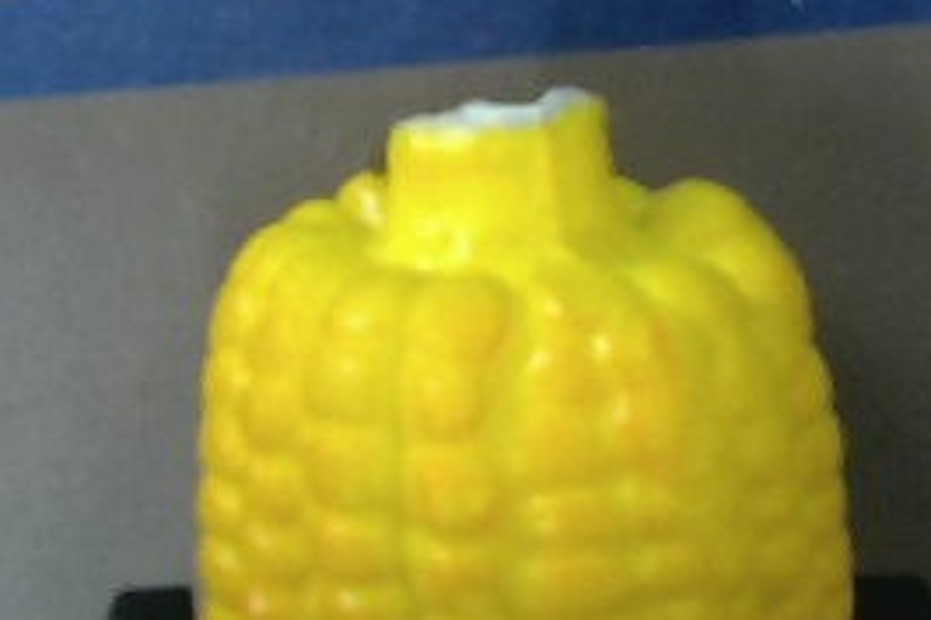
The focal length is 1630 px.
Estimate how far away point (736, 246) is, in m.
0.125
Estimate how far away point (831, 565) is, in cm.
12.3
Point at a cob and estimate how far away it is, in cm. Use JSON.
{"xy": [516, 527], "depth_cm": 11.2}
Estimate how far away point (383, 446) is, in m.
0.113
